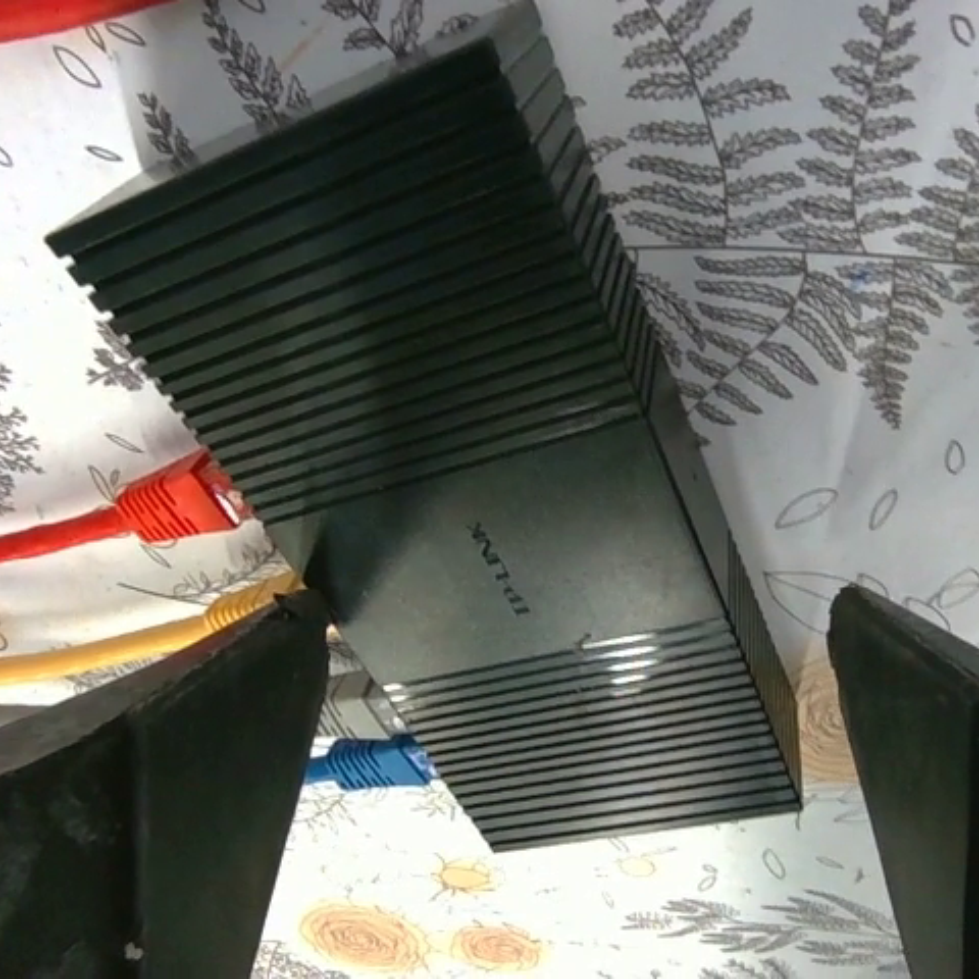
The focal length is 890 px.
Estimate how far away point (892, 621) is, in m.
0.125
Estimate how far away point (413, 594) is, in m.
0.142
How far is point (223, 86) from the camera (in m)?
0.126
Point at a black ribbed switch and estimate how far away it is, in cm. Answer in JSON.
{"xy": [362, 280], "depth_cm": 11.2}
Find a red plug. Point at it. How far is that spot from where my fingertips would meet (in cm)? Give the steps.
Where the fingertips would meet: pixel (578, 608), depth ~ 14.9 cm
Red plug: pixel (182, 500), depth ~ 15.3 cm
Ahead = object depth - fingertip depth = 15.3 - 14.9 = 0.4 cm
Right of the fingertips ~ -6.9 cm
Down from the fingertips ~ -1.8 cm
Straight-line distance = sqrt(ahead**2 + right**2 + down**2) = sqrt(0.4**2 + (-6.9)**2 + (-1.8)**2) = 7.1 cm
